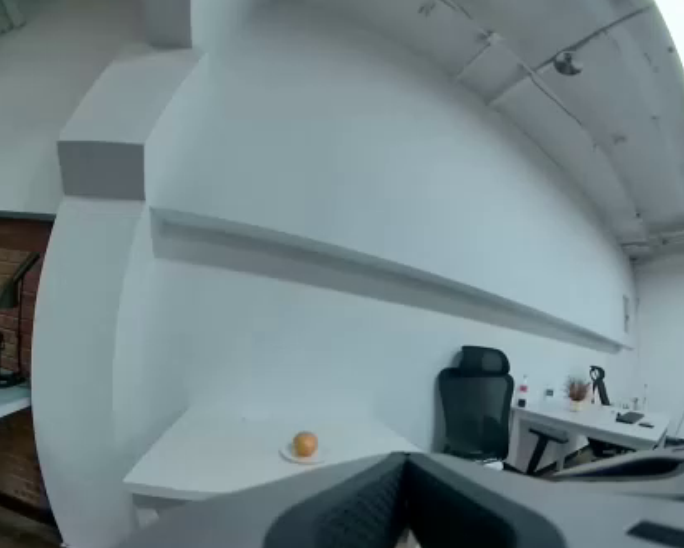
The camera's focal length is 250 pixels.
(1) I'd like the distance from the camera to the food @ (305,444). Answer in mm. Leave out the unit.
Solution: 584
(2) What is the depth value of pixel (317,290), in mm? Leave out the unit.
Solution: 1145
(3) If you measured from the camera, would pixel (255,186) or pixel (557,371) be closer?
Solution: pixel (255,186)
